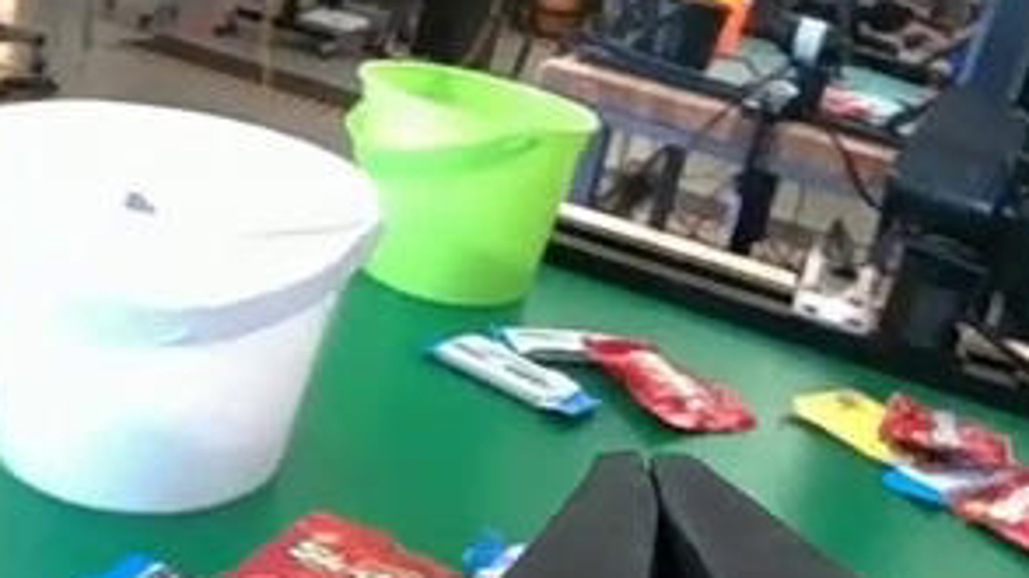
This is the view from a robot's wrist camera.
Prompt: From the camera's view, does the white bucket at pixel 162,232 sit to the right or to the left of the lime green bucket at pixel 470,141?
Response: left

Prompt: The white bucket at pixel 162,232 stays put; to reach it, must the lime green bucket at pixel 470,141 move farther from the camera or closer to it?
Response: closer

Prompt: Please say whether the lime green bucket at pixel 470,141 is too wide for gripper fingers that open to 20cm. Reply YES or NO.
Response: NO

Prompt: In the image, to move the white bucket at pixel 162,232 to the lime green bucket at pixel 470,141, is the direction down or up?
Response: up

